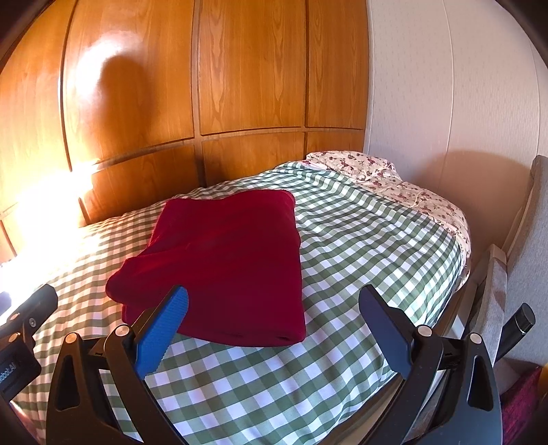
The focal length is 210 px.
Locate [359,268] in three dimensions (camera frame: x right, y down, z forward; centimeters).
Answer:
(13.2, 6.0, 30.6)

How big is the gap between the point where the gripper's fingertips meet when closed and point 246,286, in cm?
8.0

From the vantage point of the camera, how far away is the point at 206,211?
0.318 m

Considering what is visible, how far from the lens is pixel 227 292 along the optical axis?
0.191m

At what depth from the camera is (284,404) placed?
14.9cm

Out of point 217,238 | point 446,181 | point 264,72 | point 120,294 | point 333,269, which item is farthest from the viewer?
point 446,181

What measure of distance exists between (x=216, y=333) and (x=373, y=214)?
16.13 inches

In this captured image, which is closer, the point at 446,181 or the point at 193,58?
the point at 193,58

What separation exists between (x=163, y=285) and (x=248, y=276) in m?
0.087

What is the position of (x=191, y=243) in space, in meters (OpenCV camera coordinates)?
(-0.100, 0.017, 0.244)

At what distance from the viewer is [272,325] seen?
0.184m

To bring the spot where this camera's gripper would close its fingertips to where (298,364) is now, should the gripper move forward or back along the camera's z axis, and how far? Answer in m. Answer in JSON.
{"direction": "forward", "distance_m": 0.053}

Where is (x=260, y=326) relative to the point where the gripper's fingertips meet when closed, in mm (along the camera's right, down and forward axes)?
(-13, 53, 52)

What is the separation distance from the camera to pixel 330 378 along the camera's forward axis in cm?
17.2

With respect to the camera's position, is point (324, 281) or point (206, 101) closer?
point (324, 281)

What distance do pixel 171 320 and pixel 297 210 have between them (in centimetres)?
40.5

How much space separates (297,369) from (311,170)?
1.954ft

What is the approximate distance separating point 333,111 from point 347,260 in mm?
674

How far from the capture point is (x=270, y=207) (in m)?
0.323

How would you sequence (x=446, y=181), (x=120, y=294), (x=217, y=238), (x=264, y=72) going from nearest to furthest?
(x=120, y=294) < (x=217, y=238) < (x=264, y=72) < (x=446, y=181)

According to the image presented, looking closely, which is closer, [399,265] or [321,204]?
[399,265]

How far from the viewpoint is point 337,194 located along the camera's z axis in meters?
0.541

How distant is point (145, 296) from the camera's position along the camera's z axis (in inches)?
6.56

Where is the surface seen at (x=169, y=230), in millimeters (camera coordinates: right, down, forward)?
(-146, 1, 270)

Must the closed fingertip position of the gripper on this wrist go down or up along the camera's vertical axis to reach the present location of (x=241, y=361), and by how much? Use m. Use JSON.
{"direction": "down", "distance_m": 0.098}

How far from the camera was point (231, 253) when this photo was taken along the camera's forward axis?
231 millimetres

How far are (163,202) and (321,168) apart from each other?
490 mm
